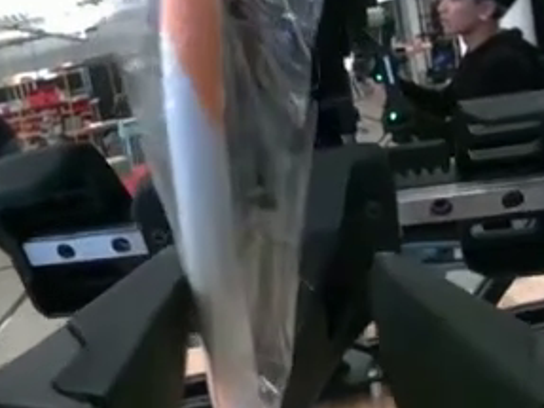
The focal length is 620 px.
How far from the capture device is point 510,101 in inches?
7.19

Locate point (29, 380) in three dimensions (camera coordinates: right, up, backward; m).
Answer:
(-0.025, -0.018, -0.062)

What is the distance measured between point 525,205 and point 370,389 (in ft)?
1.675

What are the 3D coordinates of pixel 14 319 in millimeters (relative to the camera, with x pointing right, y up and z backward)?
(-1562, -698, -3632)

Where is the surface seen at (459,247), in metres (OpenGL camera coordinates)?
(0.059, -0.014, -0.198)

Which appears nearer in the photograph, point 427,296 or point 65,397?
point 65,397

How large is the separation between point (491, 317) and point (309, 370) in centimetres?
7.7

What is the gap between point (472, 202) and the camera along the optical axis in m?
0.185

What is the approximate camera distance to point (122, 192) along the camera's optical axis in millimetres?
207

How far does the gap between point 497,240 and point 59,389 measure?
162 millimetres

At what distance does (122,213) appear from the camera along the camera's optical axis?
0.669 ft

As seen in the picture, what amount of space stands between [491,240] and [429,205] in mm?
25

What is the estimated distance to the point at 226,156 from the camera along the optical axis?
0.093 meters

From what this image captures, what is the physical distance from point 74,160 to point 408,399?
13.7 cm

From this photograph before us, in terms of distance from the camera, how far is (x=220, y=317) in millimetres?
97

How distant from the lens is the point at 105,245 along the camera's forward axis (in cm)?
19.9

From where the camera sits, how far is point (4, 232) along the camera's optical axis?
196 mm

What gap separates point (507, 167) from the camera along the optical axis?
7.26 inches

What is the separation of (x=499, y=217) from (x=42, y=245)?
0.474 feet
